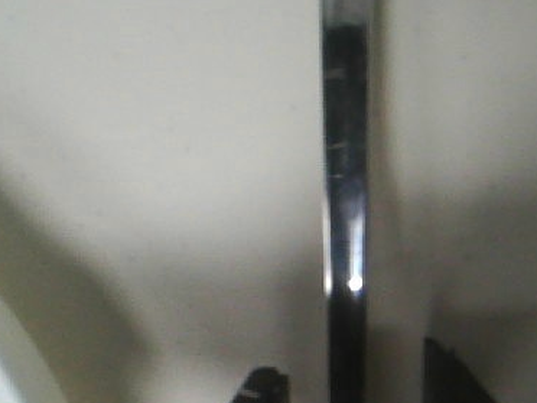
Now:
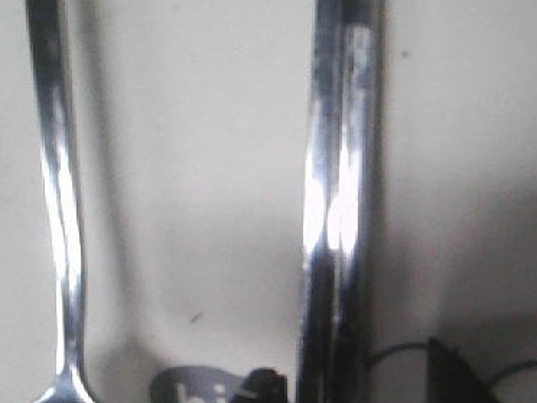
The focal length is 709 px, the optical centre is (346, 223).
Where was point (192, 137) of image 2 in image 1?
hidden
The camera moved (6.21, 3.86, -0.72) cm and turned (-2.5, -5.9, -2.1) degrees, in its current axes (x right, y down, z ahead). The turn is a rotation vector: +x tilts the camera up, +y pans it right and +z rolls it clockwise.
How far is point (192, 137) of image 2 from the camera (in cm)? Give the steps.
Match in image 1: hidden, so can't triangulate
Depth ≈ 12.9 cm
